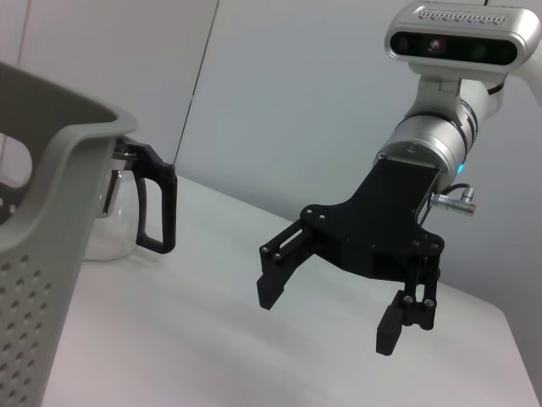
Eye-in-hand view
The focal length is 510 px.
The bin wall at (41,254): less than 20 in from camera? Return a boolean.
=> true
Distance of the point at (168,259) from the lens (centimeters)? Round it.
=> 56 cm
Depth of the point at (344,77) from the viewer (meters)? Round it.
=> 0.82 m
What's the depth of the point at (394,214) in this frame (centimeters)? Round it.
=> 33 cm
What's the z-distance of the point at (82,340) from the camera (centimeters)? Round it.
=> 39 cm
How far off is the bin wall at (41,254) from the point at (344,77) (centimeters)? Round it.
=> 68 cm
